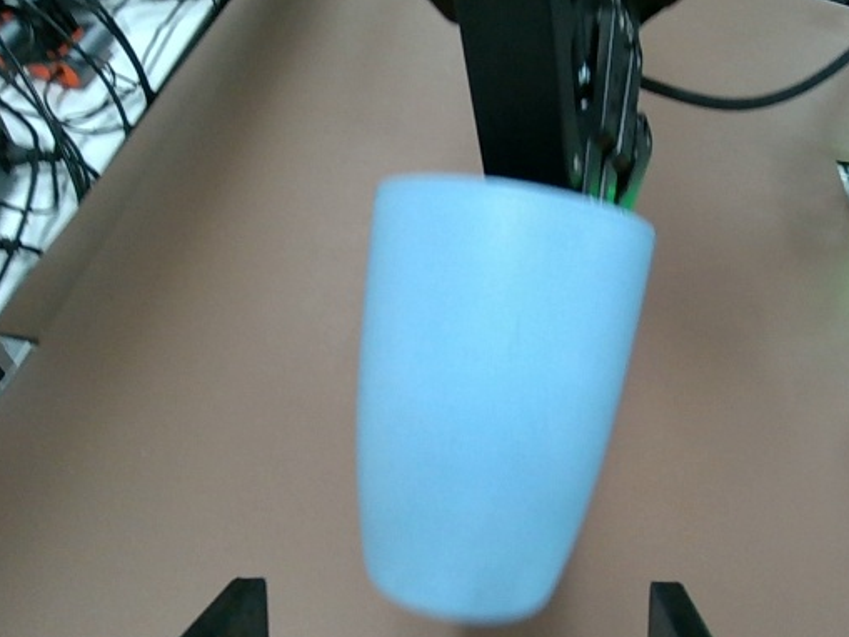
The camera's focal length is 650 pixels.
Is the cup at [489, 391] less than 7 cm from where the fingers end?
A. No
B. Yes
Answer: B
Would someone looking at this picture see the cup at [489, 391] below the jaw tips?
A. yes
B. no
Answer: B
